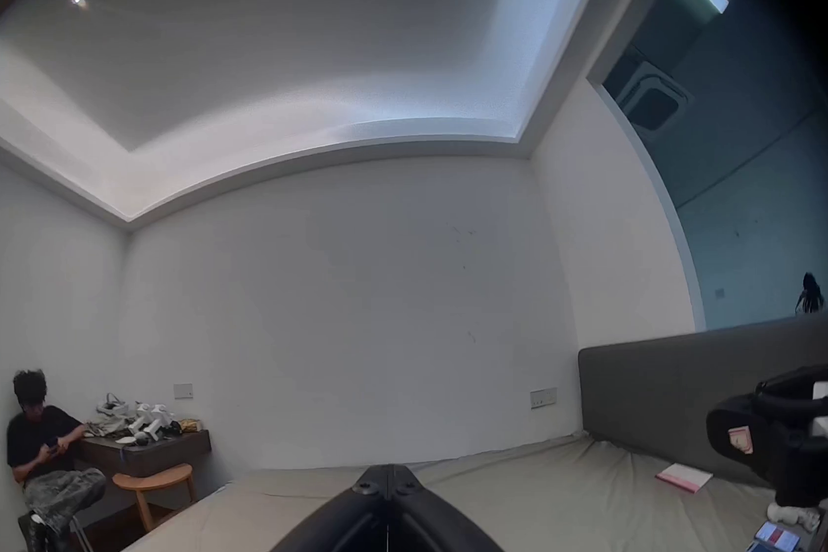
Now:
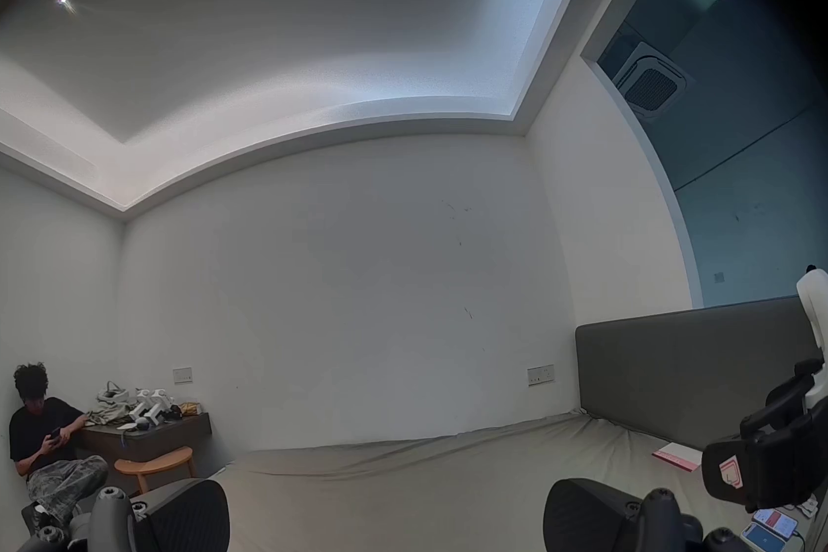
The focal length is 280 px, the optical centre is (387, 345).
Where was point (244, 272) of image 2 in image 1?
[249, 290]
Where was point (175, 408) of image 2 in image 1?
[174, 424]
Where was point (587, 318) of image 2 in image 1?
[589, 341]
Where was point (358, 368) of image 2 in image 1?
[361, 390]
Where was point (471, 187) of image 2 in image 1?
[477, 210]
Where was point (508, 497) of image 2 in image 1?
[512, 522]
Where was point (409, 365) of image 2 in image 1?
[413, 388]
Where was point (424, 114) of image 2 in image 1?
[431, 136]
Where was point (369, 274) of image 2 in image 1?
[374, 295]
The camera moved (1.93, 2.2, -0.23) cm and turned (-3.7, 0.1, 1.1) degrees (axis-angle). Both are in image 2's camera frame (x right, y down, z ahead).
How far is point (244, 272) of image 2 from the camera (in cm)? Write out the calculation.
In image 1: (249, 290)
Lens distortion: too large to triangulate
Depth by eye ≈ 149.7 cm
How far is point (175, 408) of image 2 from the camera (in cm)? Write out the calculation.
In image 1: (174, 424)
Lens distortion: too large to triangulate
Depth by eye ≈ 126.7 cm
